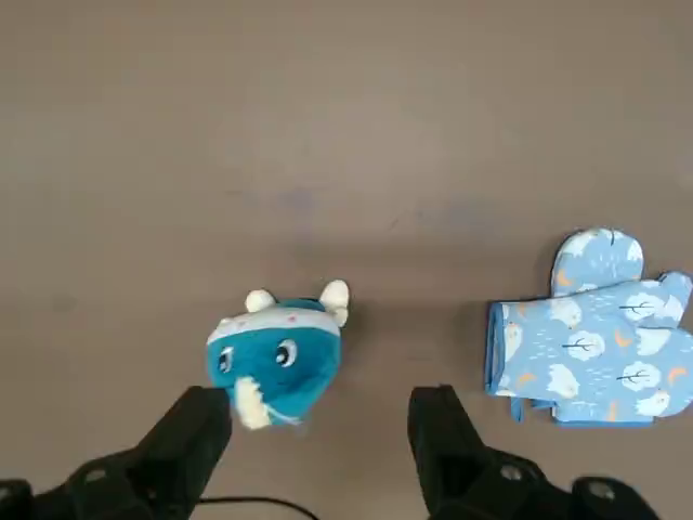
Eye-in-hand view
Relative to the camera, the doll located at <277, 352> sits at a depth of 388 millimeters.
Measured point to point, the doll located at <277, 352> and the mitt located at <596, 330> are 395 millimeters apart.
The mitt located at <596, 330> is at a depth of 517 millimeters.
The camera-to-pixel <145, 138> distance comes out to 534 millimeters.
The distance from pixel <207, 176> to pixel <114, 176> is 125 millimeters.
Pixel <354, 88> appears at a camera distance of 512 millimeters.
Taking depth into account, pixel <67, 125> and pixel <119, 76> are 95 millimeters apart.
